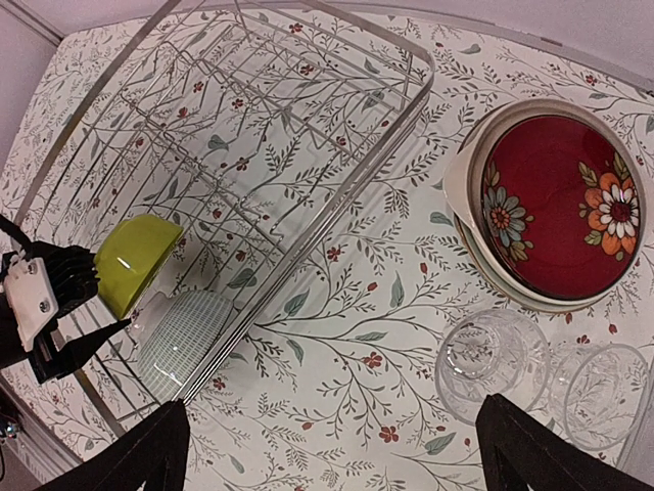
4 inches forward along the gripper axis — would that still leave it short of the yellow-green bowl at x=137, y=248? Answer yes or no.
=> Yes.
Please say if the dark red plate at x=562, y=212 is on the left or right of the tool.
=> Right!
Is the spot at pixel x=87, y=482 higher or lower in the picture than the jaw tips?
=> In the picture, the spot at pixel x=87, y=482 appears lower than the jaw tips.
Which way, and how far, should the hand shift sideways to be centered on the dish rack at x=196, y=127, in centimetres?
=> 16.0 centimetres left.
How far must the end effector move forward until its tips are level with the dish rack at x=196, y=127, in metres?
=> 0.350 metres from the fingertips.
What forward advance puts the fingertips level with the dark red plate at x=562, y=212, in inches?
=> Something like 6.8 inches.
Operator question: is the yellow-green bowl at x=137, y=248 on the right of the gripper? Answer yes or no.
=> No.
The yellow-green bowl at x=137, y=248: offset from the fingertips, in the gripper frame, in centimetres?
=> It's 15.9 centimetres left, 2.7 centimetres down and 17.3 centimetres forward in the gripper's frame.
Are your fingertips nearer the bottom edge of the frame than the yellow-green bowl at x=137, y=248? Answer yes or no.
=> Yes.
